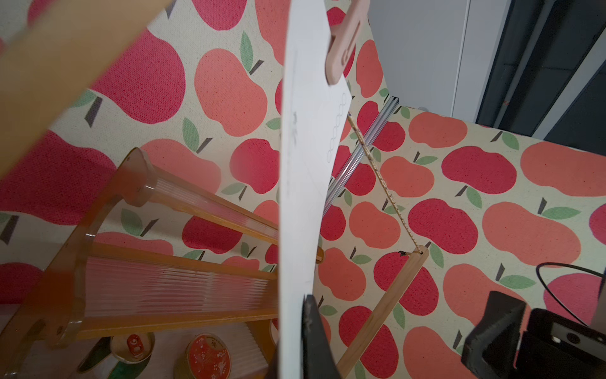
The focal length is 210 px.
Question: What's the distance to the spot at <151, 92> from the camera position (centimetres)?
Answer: 36.2 centimetres from the camera.

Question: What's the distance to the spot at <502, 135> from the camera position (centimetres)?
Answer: 67.4 centimetres from the camera.

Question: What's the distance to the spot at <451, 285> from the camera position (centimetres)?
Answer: 60.3 centimetres from the camera.

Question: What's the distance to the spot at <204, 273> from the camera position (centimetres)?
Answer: 42.8 centimetres from the camera.

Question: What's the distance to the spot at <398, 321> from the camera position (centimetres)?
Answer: 63.3 centimetres from the camera.

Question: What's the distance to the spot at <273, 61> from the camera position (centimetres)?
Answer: 50.0 centimetres from the camera.

